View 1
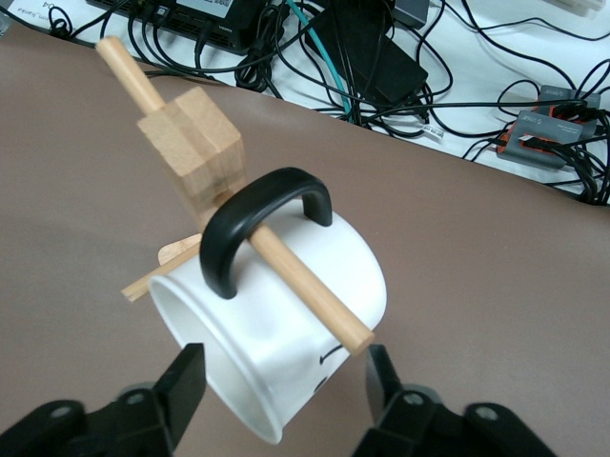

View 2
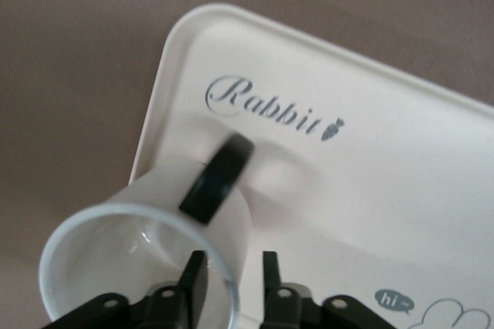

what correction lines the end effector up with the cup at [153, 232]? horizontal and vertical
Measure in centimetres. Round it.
6 centimetres left and 1 centimetre up in the gripper frame.
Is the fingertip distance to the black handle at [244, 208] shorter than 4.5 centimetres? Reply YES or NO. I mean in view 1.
NO.
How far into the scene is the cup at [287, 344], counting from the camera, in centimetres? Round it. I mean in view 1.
Somewhere near 15 centimetres.
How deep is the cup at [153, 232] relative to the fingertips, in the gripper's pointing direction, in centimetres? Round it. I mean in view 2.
Approx. 6 centimetres.
